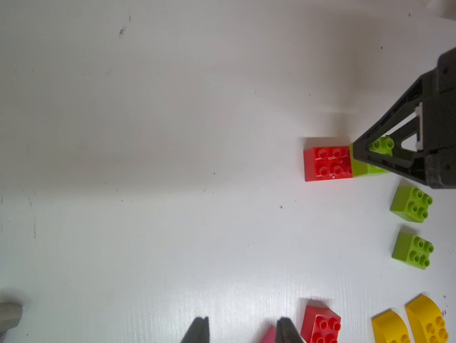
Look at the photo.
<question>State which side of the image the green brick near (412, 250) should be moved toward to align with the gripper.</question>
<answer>left</answer>
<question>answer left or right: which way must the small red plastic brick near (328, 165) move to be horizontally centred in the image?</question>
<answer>left</answer>
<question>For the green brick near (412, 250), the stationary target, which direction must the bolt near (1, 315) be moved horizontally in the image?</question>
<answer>right</answer>
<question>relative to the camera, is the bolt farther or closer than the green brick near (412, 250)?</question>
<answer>closer</answer>
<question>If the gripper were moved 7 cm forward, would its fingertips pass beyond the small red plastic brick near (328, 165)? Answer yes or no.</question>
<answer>No</answer>
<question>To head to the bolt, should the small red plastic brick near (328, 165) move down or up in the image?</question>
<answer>down</answer>
